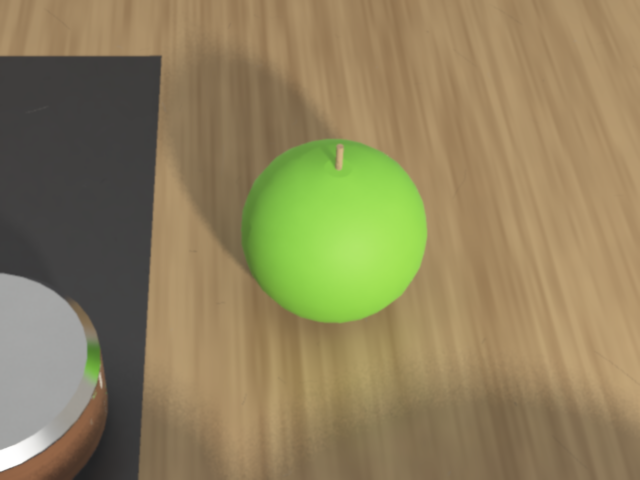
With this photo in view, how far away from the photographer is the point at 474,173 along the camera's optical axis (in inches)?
19.71

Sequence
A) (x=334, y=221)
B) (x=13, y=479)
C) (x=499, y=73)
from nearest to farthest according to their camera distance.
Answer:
(x=13, y=479) < (x=334, y=221) < (x=499, y=73)

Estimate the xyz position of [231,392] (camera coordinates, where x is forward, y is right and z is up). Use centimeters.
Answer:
(41.5, -3.2, -5.5)

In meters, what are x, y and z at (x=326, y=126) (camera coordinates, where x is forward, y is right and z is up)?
(0.518, 0.003, 0.051)

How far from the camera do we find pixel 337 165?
0.403 meters

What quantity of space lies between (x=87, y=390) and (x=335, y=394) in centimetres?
9.2

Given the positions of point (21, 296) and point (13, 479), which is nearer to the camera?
point (13, 479)

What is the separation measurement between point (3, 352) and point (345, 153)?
137 millimetres

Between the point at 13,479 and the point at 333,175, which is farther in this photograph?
the point at 333,175

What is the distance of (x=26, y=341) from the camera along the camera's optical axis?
0.383 metres

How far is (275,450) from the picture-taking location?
1.310 feet

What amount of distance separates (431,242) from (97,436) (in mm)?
160

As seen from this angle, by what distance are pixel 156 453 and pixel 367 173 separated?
12.2 centimetres

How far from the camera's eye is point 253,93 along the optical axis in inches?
20.92

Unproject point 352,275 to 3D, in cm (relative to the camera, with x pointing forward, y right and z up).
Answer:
(39.9, 1.1, -1.2)

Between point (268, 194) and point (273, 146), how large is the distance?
0.335 feet

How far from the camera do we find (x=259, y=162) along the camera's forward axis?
0.500 m

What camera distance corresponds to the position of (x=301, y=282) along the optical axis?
40.2cm

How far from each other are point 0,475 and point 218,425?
0.081 metres

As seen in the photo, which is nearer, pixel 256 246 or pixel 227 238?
pixel 256 246

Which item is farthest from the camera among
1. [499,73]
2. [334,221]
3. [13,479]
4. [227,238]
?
[499,73]

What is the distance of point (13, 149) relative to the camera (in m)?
0.498

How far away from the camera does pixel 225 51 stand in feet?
1.811
